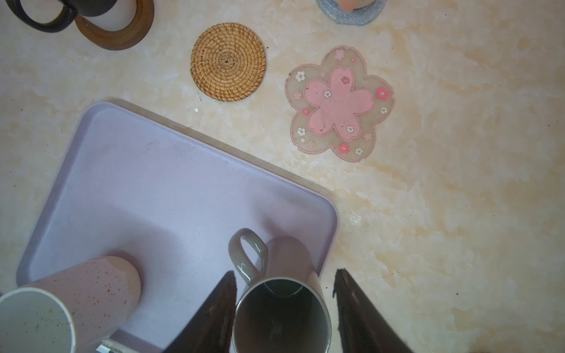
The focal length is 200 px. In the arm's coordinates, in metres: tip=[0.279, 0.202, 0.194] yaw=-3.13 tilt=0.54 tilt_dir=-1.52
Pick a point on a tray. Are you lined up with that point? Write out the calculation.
Tray: pixel (151, 199)
Spot straight below the gripper: (286, 217)
Error right in the image ≈ -0.189 m
Error up in the image ≈ 0.023 m
Image right, in the arm's axes = (cos(yaw), sin(yaw)) = (cos(-3.13), sin(-3.13)) = (-1.000, -0.012)
Image up, in the arm's axes = (-sin(yaw), cos(yaw)) = (0.012, -1.000)
Move = error right * image right + error up * image up = -0.189 * (-1.000, -0.012) + 0.023 * (0.012, -1.000) = (0.189, -0.021) m
Goal = tip + move = (0.279, 0.202) + (0.189, -0.021) = (0.468, 0.181) m
Distance to move = sqrt(0.189^2 + (-0.021)^2) = 0.190 m
Lined up (within 0.02 m)? 0.190 >= 0.02, so no
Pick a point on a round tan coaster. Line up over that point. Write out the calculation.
Round tan coaster: pixel (228, 61)
Spot straight below the gripper: (286, 217)
Error right in the image ≈ -0.083 m
Error up in the image ≈ 0.206 m
Image right, in the arm's axes = (cos(yaw), sin(yaw)) = (cos(-3.13), sin(-3.13)) = (-1.000, -0.012)
Image up, in the arm's axes = (-sin(yaw), cos(yaw)) = (0.012, -1.000)
Move = error right * image right + error up * image up = -0.083 * (-1.000, -0.012) + 0.206 * (0.012, -1.000) = (0.085, -0.205) m
Goal = tip + move = (0.279, 0.202) + (0.085, -0.205) = (0.364, -0.003) m
Distance to move = sqrt(0.085^2 + (-0.205)^2) = 0.222 m
Lined up already (within 0.02 m)? 0.222 >= 0.02, so no
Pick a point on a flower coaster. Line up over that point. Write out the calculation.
Flower coaster: pixel (342, 101)
Spot straight below the gripper: (286, 217)
Error right in the image ≈ 0.080 m
Error up in the image ≈ 0.152 m
Image right, in the arm's axes = (cos(yaw), sin(yaw)) = (cos(-3.13), sin(-3.13)) = (-1.000, -0.012)
Image up, in the arm's axes = (-sin(yaw), cos(yaw)) = (0.012, -1.000)
Move = error right * image right + error up * image up = 0.080 * (-1.000, -0.012) + 0.152 * (0.012, -1.000) = (-0.078, -0.153) m
Goal = tip + move = (0.279, 0.202) + (-0.078, -0.153) = (0.201, 0.049) m
Distance to move = sqrt((-0.078)^2 + (-0.153)^2) = 0.172 m
Lined up already (within 0.02 m)? 0.172 >= 0.02, so no
